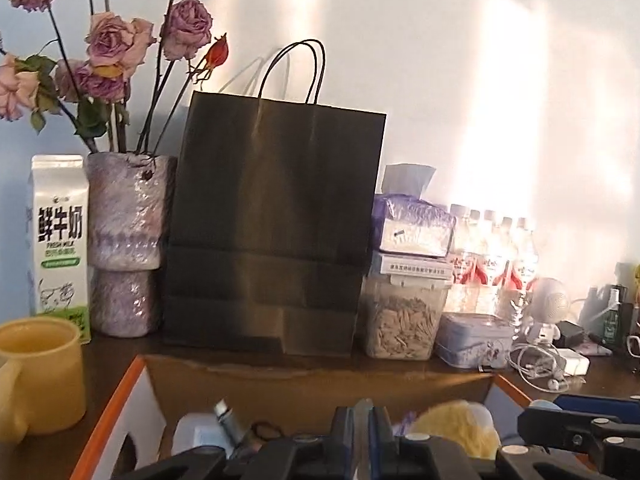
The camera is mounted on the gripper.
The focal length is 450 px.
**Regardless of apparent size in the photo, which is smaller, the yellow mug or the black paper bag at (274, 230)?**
The yellow mug

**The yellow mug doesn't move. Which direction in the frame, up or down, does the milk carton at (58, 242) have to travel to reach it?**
Down

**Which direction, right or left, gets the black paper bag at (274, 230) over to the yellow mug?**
Left

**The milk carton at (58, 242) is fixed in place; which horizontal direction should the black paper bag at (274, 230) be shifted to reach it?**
Left

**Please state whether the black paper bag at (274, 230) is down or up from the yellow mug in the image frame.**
Up

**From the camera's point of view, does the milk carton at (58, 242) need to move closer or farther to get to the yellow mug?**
Closer

